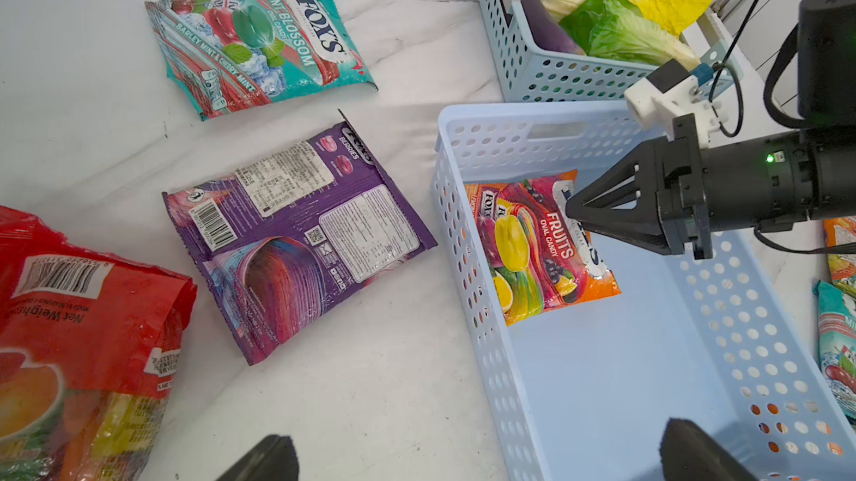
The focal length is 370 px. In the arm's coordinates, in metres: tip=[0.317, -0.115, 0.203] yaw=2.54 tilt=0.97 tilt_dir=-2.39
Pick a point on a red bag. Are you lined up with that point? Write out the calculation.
Red bag: pixel (49, 324)
Spot straight below the gripper: (377, 441)
Error right in the image ≈ -0.176 m
Error up in the image ≈ 0.051 m
Image right, in the arm's axes = (cos(yaw), sin(yaw)) = (cos(2.54), sin(2.54)) = (-0.824, 0.566)
Image up, in the arm's axes = (-sin(yaw), cos(yaw)) = (-0.566, -0.824)
Move = error right × image right + error up × image up = -0.176 × (-0.824, 0.566) + 0.051 × (-0.566, -0.824) = (0.116, -0.142) m
New position = tip + move = (0.317, -0.115) + (0.116, -0.142) = (0.433, -0.257) m
Length of the move = √(0.116² + (-0.142)²) = 0.183 m
Lined up (within 0.02 m)? 0.183 ≥ 0.02, so no
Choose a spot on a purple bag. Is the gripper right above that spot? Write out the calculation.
Purple bag: pixel (296, 229)
Spot straight below the gripper: (377, 441)
Error right in the image ≈ -0.074 m
Error up in the image ≈ 0.130 m
Image right, in the arm's axes = (cos(yaw), sin(yaw)) = (cos(2.54), sin(2.54)) = (-0.824, 0.566)
Image up, in the arm's axes = (-sin(yaw), cos(yaw)) = (-0.566, -0.824)
Move = error right × image right + error up × image up = -0.074 × (-0.824, 0.566) + 0.130 × (-0.566, -0.824) = (-0.013, -0.149) m
New position = tip + move = (0.317, -0.115) + (-0.013, -0.149) = (0.304, -0.264) m
Length of the move = √((-0.013)² + (-0.149)²) = 0.150 m
Lined up (within 0.02 m)? 0.150 ≥ 0.02, so no
